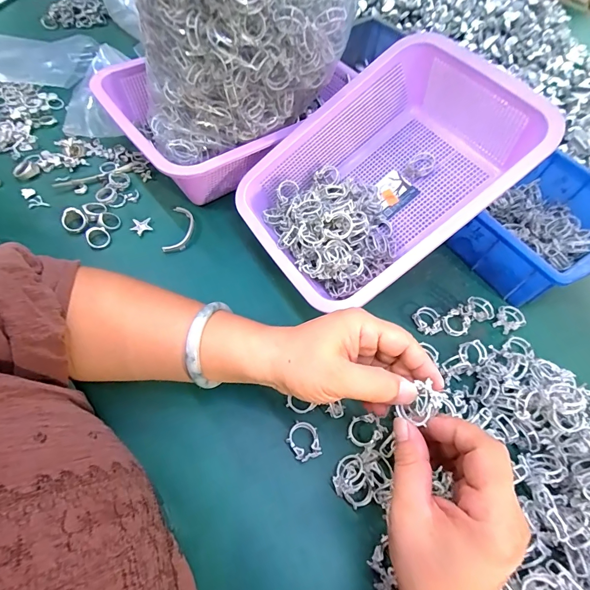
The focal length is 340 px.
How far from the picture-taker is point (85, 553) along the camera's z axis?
0.165 m

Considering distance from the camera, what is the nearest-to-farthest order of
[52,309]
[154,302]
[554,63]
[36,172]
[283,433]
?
1. [52,309]
2. [154,302]
3. [283,433]
4. [36,172]
5. [554,63]

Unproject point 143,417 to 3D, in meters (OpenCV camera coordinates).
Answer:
(-0.130, 0.106, 0.297)

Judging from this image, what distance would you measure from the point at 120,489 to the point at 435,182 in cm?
39.2

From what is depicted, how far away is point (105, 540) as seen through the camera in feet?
0.576

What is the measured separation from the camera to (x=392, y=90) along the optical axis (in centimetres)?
37.8

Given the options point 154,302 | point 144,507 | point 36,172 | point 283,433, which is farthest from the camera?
point 36,172

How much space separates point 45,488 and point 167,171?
0.900ft

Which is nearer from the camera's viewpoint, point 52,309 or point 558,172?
point 52,309

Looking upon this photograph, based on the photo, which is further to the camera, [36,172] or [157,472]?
[36,172]

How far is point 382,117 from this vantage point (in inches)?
15.62

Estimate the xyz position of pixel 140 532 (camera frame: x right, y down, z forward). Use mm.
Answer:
(-89, 136, 197)

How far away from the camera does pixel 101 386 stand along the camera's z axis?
0.297 metres

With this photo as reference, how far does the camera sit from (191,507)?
266 millimetres

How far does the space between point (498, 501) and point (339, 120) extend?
36.0 centimetres

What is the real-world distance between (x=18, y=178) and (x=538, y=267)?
0.585 meters

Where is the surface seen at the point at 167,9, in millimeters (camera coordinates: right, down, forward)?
(-102, -229, 276)

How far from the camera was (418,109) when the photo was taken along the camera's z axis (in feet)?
1.299

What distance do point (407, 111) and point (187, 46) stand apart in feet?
0.804

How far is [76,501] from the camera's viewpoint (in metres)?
0.175

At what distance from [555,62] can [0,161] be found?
0.902 metres

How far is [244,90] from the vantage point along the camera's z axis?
334mm

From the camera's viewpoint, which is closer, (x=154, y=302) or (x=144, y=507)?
(x=144, y=507)
